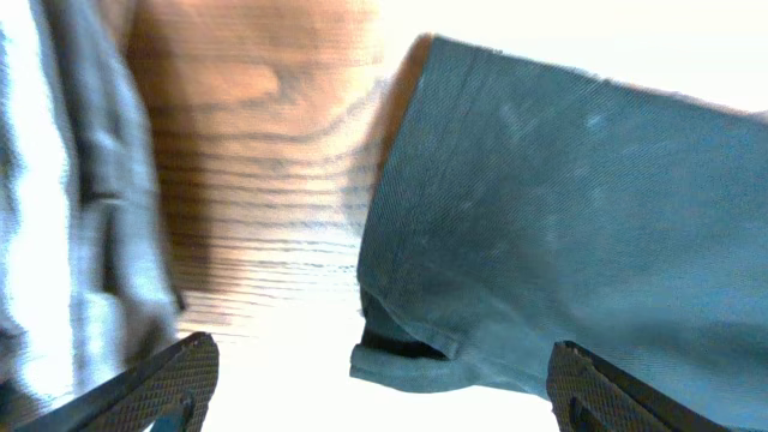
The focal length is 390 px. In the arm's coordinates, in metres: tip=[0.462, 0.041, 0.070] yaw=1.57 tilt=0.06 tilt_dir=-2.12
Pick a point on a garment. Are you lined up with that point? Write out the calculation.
Garment: pixel (567, 226)
Where the gripper would land: (392, 223)
Gap right in the image ≈ 0.070 m
Gap up in the image ≈ 0.003 m
Image right, in the arm's axes = (cos(yaw), sin(yaw)) = (cos(1.57), sin(1.57)) = (0.001, 1.000)
Image up, in the arm's axes = (-sin(yaw), cos(yaw)) = (-1.000, 0.001)
Move = gap right · image right + gap up · image up = 0.070 · (0.001, 1.000) + 0.003 · (-1.000, 0.001) = (-0.003, 0.070) m
Goal = tip + move = (0.462, 0.041) + (-0.003, 0.070) = (0.459, 0.111) m
Length of the move = √((-0.003)² + 0.070²) = 0.070 m
Lined up (within 0.02 m)? 0.070 ≥ 0.02, so no
